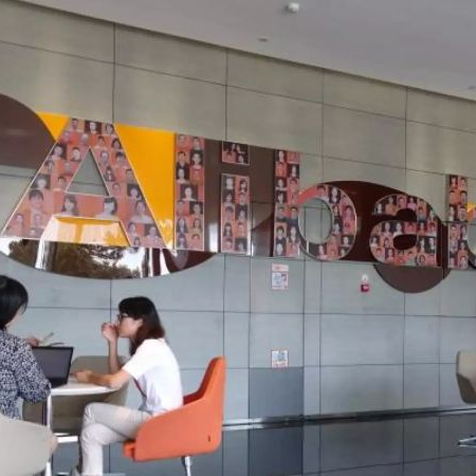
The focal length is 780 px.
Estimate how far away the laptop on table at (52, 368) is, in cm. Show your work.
Edges: (53, 345), (53, 387)
True size ~ 21.6 cm
Apparent size = 387 - 345 = 42 px
Depth = focal length * true size / apparent size = 780 * 21.6 / 42 = 401.1 cm
